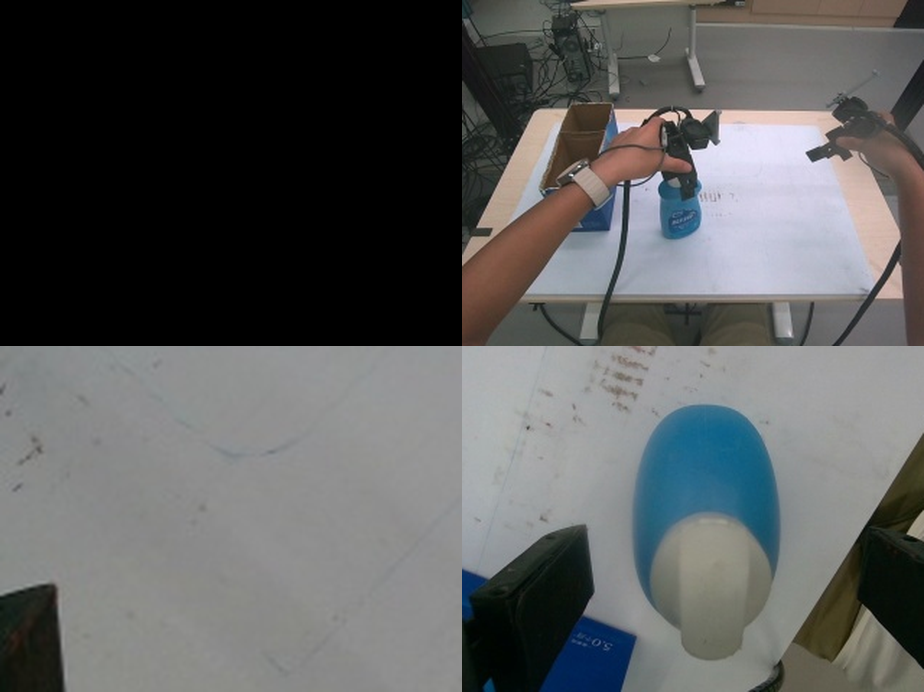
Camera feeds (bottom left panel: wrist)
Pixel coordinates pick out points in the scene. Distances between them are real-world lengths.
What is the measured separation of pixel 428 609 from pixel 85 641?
0.16 metres

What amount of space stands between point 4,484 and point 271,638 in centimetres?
14.7

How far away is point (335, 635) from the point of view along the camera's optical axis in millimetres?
280

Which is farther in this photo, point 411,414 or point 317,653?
point 411,414

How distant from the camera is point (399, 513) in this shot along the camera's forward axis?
0.977ft

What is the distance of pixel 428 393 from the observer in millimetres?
317

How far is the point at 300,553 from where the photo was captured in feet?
0.96

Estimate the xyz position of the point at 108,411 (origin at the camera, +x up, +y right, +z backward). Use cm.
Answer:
(5.2, -6.0, -31.8)

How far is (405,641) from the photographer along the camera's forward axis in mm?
279

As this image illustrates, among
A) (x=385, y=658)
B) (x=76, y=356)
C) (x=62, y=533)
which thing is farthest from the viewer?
(x=76, y=356)

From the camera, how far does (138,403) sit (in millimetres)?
319

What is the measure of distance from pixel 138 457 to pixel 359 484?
106 millimetres

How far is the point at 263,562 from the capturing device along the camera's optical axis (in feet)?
0.96

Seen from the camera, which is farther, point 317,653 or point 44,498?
point 44,498

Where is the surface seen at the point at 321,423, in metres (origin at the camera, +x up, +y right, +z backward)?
(0.046, 0.044, -0.313)

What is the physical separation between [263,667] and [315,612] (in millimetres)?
35

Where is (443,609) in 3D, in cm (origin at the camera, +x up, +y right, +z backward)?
(-4.1, 9.7, -28.3)

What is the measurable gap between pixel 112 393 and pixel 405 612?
0.579 ft

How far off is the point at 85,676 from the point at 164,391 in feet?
0.47

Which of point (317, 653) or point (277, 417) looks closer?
point (317, 653)

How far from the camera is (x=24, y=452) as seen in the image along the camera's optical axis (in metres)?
0.31

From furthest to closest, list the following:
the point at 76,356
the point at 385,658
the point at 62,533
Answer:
the point at 76,356 → the point at 62,533 → the point at 385,658

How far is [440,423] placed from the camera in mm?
311
